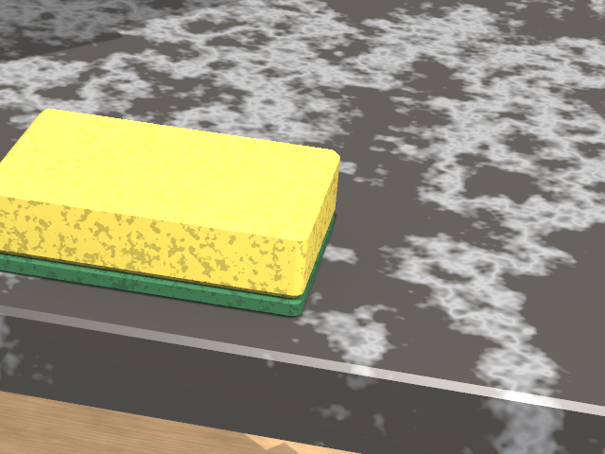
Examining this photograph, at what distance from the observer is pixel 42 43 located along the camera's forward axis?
74.3cm

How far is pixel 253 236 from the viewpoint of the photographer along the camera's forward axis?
1.804ft

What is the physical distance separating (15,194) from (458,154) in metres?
0.188

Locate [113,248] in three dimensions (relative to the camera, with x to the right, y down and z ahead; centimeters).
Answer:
(-5.7, 0.6, 56.0)

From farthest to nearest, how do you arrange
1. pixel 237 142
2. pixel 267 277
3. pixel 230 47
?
pixel 230 47, pixel 237 142, pixel 267 277

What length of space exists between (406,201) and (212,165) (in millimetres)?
85

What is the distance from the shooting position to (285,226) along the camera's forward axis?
1.808 feet

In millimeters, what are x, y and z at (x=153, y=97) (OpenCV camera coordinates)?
(-56, -49, 703)

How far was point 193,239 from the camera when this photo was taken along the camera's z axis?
554 millimetres

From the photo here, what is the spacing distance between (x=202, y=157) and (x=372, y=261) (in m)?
0.064

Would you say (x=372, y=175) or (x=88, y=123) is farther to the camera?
(x=372, y=175)

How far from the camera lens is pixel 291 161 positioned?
1.946 ft

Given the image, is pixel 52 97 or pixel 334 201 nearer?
pixel 334 201

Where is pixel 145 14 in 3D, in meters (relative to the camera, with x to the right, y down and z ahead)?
(-0.066, -0.090, 0.782)

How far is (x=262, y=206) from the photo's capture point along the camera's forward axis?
562mm

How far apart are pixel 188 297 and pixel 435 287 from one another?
0.080 meters

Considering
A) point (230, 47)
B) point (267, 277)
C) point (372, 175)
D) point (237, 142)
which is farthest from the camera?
point (230, 47)

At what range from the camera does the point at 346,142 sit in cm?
68.0

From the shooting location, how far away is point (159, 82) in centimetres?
71.7

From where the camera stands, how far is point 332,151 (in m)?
0.602

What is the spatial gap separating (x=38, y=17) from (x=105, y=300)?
0.789 feet

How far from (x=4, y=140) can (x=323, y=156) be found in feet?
0.419

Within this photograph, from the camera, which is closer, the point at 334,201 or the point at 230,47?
the point at 334,201
